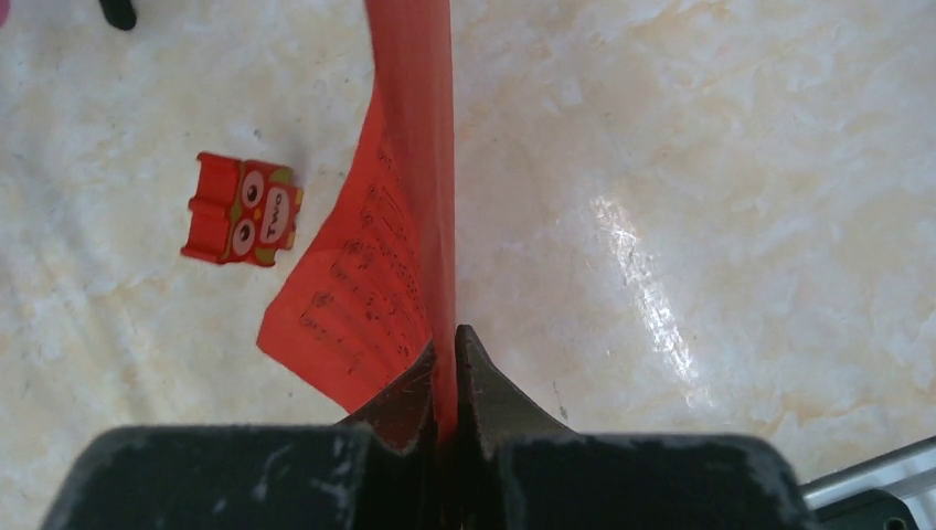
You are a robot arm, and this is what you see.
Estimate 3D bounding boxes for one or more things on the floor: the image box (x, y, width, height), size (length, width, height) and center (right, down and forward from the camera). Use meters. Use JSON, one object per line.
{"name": "red toy block", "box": [181, 152, 121, 114], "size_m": [0.051, 0.022, 0.068], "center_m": [-0.108, -0.026, 0.242]}

